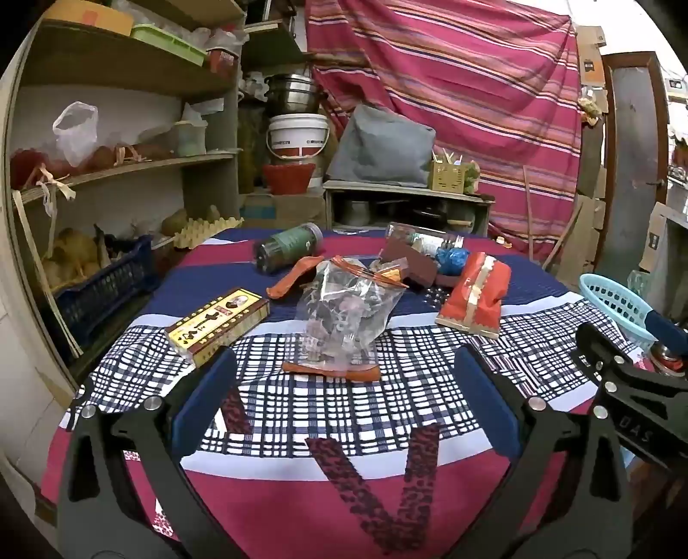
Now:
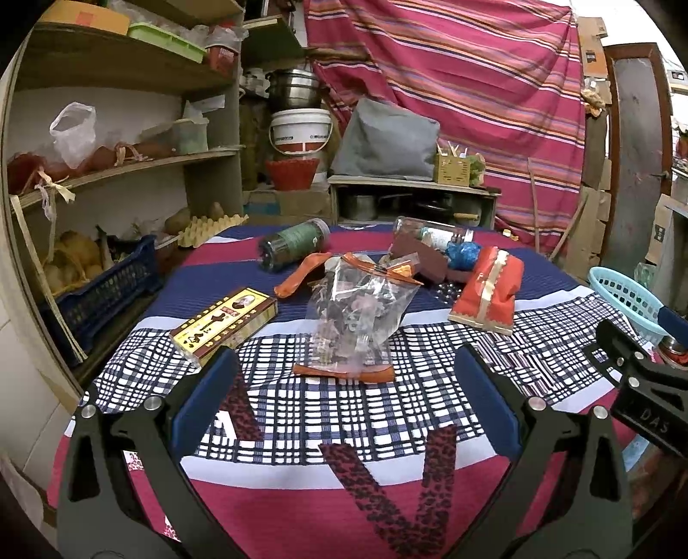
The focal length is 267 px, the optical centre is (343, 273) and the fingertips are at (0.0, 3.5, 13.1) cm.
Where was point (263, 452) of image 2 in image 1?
[251, 445]
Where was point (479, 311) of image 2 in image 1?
[466, 315]
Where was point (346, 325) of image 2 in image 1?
[334, 325]
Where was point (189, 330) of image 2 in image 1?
[183, 327]
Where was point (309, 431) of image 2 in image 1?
[296, 426]
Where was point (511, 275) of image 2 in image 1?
[497, 281]
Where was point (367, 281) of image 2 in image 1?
[354, 283]
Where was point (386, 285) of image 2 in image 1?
[373, 287]
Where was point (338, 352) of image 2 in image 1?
[325, 351]
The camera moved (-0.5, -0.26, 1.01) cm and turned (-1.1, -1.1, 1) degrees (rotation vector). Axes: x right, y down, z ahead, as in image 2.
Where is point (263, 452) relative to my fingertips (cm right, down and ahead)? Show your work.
Match in image 1: (251, 445)
Lens distortion: too large to triangulate
Depth: about 14.9 cm
Right of the camera: about -5.6 cm
Down from the camera: about 12.5 cm
Offset = (right, down, depth) - fingertips = (-5.6, 12.5, 14.9) - (0.0, 3.5, 13.1) = (-5.6, 9.0, 1.8) cm
Would the fingertips close on that exact spot? no
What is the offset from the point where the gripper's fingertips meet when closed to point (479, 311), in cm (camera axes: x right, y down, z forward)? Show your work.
Match in image 1: (466, 315)
Lens distortion: too large to triangulate
Depth: about 26.7 cm
Right of the camera: about 15.1 cm
Down from the camera: about 4.2 cm
Offset = (right, down, depth) - fingertips = (15.1, 4.2, 26.7) - (0.0, 3.5, 13.1) = (15.1, 0.7, 13.6) cm
Would the fingertips close on that exact spot? no
